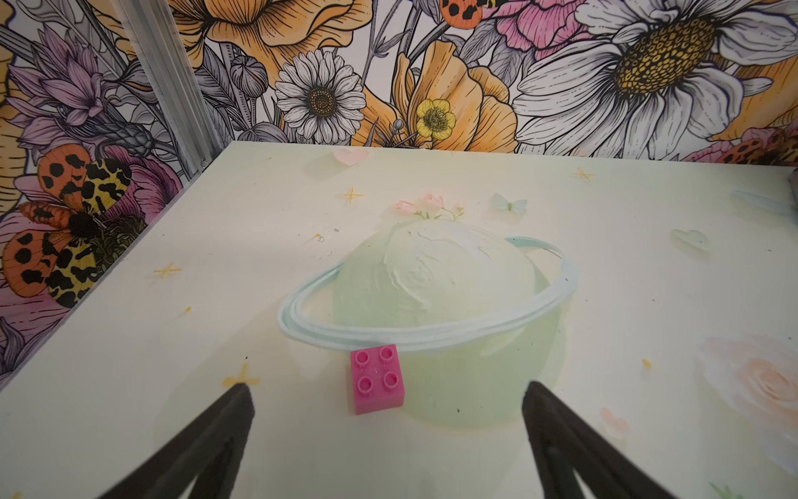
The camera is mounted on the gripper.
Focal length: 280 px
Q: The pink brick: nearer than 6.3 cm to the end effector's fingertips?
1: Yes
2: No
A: 2
